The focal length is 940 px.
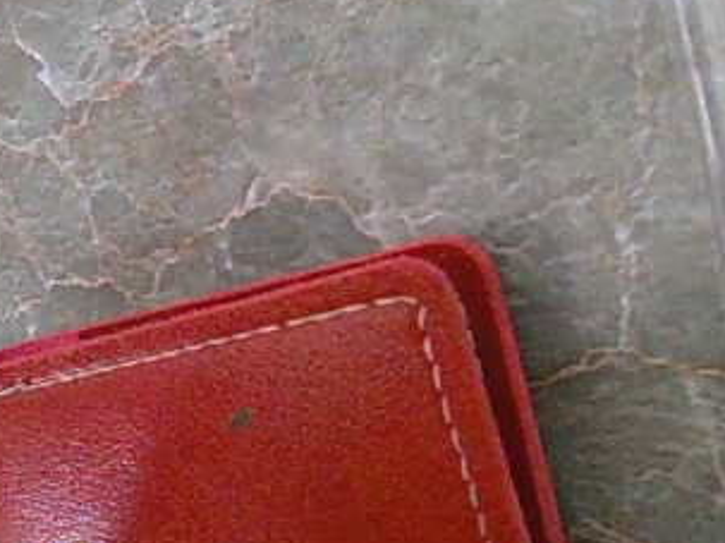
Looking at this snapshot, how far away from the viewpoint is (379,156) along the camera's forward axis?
10.1 centimetres

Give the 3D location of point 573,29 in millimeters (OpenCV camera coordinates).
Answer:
(20, -22, 90)

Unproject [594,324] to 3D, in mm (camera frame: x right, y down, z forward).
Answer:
(23, 5, 93)

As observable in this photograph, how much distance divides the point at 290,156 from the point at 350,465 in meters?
0.04

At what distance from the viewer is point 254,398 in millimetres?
94

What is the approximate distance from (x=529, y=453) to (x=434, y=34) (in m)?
0.04

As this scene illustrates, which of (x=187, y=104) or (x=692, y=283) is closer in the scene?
(x=692, y=283)

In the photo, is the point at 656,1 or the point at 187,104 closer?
the point at 656,1

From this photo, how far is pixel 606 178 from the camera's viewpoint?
0.297 feet

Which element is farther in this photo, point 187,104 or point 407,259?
point 187,104

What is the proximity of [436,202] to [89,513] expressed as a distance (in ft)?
0.17

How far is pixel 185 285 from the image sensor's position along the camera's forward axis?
0.381 feet

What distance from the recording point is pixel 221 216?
11.2cm

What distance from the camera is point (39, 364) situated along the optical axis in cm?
10.5

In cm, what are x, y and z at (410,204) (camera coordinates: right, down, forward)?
(0.5, -0.7, 10.0)

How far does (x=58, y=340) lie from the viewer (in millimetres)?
111

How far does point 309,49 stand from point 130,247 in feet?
0.12

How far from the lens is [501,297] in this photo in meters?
0.09

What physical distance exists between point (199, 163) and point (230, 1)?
0.063 ft

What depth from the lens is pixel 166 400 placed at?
98mm

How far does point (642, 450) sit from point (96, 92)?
0.08 m
